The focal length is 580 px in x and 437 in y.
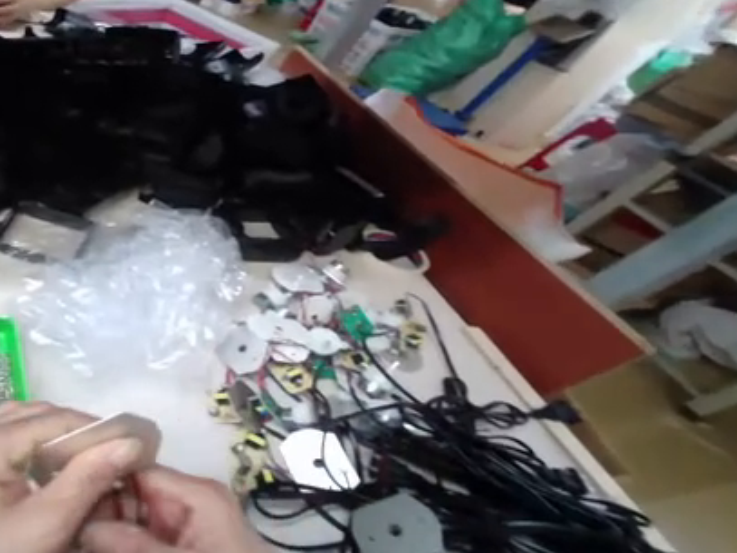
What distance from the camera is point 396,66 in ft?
11.63

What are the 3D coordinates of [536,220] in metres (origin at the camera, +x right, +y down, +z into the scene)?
(0.236, -0.121, 1.046)

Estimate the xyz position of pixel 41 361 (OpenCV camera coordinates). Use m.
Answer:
(-0.255, 0.102, 0.443)

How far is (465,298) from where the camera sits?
0.85 metres

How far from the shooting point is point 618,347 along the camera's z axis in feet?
2.47

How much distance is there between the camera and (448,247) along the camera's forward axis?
0.85 metres

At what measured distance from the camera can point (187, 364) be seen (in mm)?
521

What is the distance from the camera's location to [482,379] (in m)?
0.77

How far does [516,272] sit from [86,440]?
2.055 ft

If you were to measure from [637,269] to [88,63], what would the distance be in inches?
27.70

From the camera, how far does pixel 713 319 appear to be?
2.67 meters

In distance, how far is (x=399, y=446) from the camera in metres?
0.59

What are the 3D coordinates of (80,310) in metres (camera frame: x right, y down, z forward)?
(-0.241, 0.049, 0.480)

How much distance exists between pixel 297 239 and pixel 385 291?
0.13 m

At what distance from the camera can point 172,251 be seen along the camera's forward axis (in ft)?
1.68
